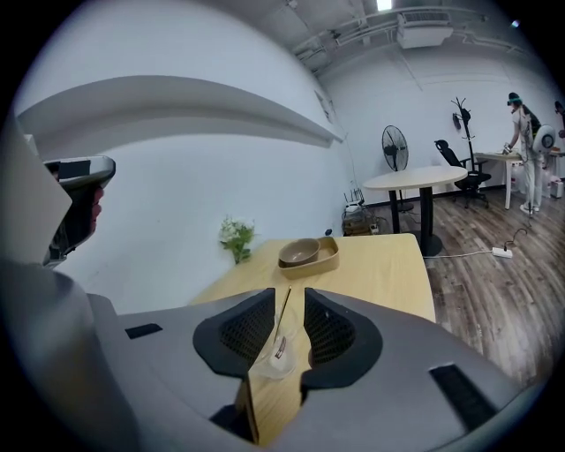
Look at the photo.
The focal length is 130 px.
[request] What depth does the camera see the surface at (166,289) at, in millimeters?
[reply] Estimated at 321 millimeters.
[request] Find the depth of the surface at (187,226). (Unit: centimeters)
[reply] That's 40.4 centimeters.
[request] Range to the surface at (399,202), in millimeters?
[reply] Its depth is about 2094 millimeters.
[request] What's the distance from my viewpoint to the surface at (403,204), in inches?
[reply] 78.2 inches from the camera.
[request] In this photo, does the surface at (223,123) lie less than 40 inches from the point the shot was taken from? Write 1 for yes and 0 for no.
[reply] 1
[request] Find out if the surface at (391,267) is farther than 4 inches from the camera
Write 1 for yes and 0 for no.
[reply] 1
